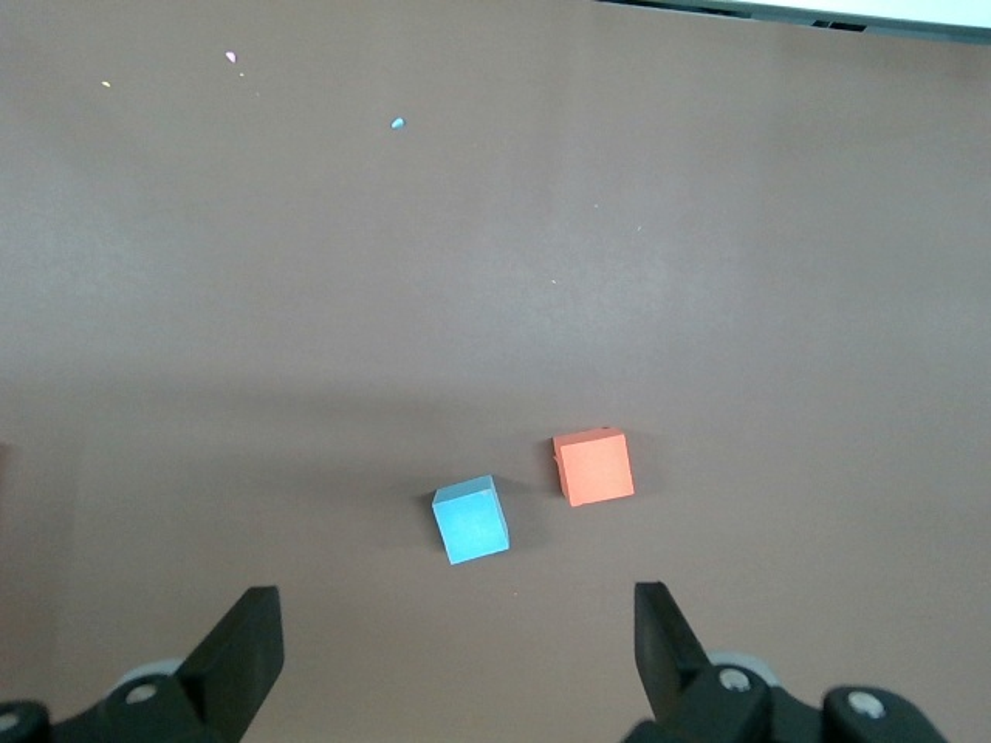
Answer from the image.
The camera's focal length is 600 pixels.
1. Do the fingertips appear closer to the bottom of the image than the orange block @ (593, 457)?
yes
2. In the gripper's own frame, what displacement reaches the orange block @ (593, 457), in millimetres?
right 103 mm / down 64 mm / forward 392 mm
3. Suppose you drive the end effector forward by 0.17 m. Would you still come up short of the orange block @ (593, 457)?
yes
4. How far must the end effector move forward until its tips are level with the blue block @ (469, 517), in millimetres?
roughly 391 mm
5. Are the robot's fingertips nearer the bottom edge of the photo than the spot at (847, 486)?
yes
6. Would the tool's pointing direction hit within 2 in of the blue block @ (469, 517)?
no
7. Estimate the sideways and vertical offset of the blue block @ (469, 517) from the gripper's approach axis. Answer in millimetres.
left 13 mm / down 122 mm
